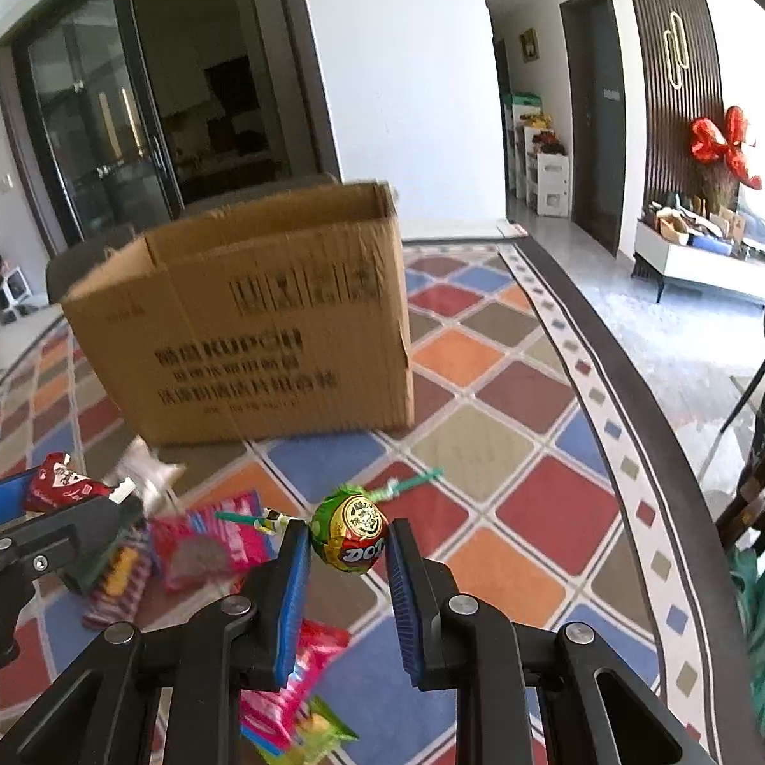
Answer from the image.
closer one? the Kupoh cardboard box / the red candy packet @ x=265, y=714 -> the red candy packet
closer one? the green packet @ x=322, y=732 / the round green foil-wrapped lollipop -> the round green foil-wrapped lollipop
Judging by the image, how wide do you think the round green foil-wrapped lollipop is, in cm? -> approximately 2cm
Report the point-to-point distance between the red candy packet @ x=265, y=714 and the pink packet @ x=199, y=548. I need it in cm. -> approximately 11cm
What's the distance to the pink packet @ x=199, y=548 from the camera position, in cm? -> approximately 21cm
